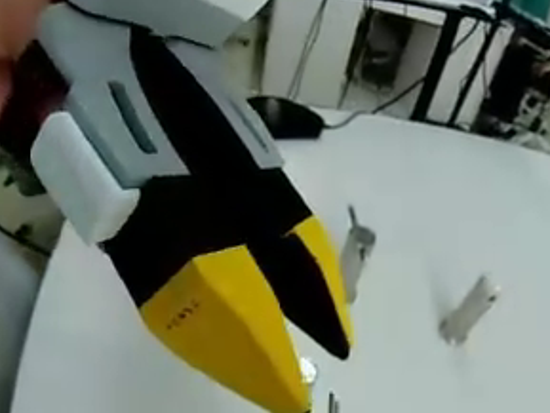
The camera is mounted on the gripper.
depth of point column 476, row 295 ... 0.24 m
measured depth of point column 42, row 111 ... 0.10 m
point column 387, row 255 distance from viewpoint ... 0.33 m
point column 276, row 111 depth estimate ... 0.45 m
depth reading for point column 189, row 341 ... 0.09 m
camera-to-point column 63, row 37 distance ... 0.09 m
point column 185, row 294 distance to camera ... 0.09 m
